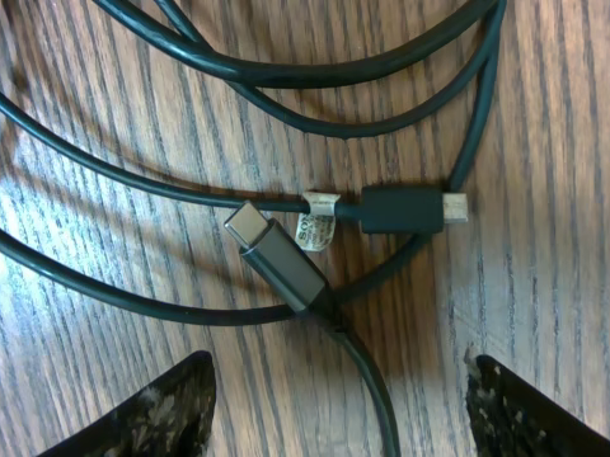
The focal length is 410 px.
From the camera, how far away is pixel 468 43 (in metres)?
0.105

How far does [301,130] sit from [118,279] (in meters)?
0.067

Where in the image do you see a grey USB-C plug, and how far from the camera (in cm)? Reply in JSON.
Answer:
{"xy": [275, 259], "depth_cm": 10.7}

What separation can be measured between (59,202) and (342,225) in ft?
0.257

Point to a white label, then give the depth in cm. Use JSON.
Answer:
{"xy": [319, 218], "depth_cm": 11.4}

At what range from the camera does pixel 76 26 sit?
0.112m

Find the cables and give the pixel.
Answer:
(483,103)

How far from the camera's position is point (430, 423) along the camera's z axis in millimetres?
125

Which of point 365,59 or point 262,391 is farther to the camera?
point 262,391

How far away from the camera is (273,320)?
0.381ft

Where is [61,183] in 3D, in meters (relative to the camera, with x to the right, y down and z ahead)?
(-0.066, -0.012, 0.119)

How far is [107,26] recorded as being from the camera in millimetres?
111

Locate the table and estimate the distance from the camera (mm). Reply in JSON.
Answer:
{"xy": [599, 254], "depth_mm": 112}

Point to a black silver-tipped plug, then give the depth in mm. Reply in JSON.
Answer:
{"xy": [416, 207], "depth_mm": 106}

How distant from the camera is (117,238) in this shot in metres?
0.121

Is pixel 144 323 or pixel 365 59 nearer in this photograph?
pixel 365 59

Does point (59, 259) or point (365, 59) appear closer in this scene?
point (365, 59)

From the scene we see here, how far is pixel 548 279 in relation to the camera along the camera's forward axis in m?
0.114

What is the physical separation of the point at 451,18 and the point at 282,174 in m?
0.059

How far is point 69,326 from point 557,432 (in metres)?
0.126

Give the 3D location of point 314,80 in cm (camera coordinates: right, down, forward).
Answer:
(0.2, -3.5, 9.9)

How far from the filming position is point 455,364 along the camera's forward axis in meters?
0.121
